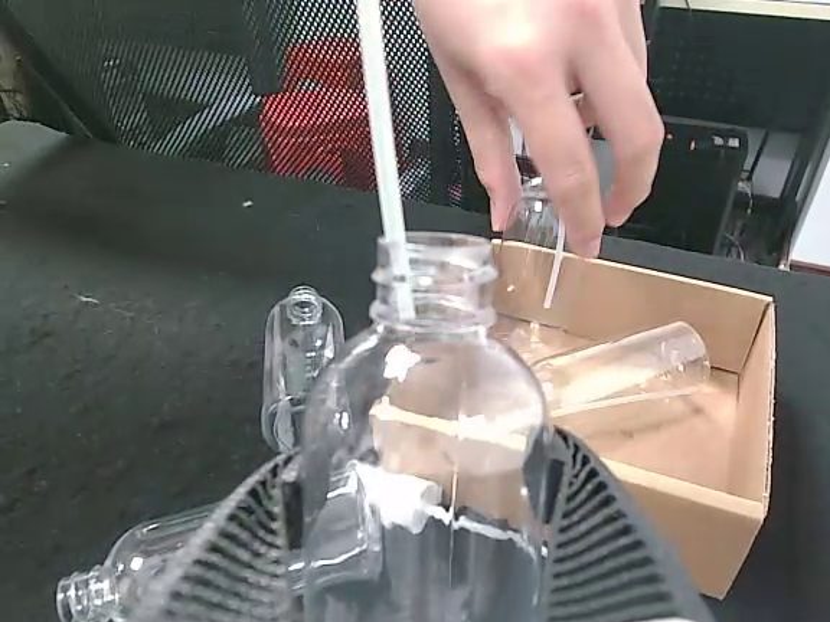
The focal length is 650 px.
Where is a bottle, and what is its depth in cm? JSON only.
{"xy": [427, 406], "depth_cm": 12.4}
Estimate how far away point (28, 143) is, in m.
0.562
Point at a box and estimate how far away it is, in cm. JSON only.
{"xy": [693, 464], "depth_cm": 30.0}
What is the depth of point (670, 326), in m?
0.354
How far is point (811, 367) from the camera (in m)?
0.343
